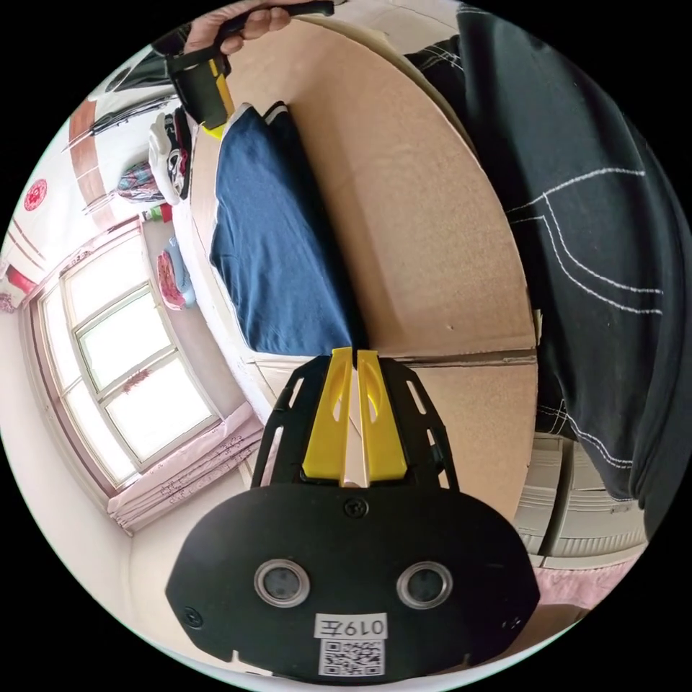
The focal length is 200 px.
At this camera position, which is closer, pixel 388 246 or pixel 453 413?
pixel 388 246

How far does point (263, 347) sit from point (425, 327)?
1.208 feet

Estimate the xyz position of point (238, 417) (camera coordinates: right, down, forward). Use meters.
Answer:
(-1.558, 0.931, 2.526)

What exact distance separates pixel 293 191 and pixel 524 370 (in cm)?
30.4

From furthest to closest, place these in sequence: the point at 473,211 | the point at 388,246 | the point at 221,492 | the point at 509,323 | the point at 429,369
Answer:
the point at 221,492 → the point at 429,369 → the point at 388,246 → the point at 509,323 → the point at 473,211

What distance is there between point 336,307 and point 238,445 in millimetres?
3084

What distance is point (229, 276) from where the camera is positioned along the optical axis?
1.322 feet

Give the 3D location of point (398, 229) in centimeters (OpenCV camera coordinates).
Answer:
(4.6, -11.4, 16.8)

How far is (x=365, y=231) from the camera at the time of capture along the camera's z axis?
191 millimetres

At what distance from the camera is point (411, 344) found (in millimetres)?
227

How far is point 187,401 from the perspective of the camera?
2.363m

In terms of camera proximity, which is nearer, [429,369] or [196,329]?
[429,369]

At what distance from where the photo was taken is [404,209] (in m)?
0.153

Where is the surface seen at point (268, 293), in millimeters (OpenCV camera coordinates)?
(-140, -101, 330)

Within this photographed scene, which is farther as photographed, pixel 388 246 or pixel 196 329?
pixel 196 329

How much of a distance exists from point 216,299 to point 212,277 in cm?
14.9

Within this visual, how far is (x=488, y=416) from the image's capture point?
0.622 ft

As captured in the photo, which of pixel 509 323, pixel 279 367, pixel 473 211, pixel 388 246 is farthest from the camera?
pixel 279 367

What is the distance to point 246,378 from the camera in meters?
1.565

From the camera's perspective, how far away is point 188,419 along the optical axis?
2.366 meters

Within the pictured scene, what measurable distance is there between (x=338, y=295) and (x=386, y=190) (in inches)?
4.81

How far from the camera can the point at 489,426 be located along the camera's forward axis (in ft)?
0.636

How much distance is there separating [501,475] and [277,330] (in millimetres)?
443
